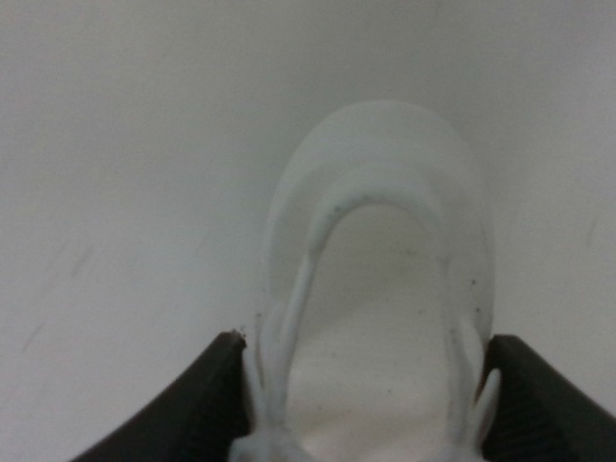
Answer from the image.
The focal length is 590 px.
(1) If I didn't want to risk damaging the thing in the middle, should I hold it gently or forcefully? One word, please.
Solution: Gently
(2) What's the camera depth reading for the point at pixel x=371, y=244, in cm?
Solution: about 13.9 cm
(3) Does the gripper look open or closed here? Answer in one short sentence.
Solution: It looks at least partly open, with its dark parts apart.
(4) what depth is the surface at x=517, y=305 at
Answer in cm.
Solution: about 15.1 cm
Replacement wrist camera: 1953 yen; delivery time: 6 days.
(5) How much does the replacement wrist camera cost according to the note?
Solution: 1953 yen
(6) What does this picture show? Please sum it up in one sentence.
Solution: A blurry close-up shows a white, rounded object with a raised arch-shaped rim, with dark parts on either side of it and a pale grey surface behind.
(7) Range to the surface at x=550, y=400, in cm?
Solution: about 9.0 cm
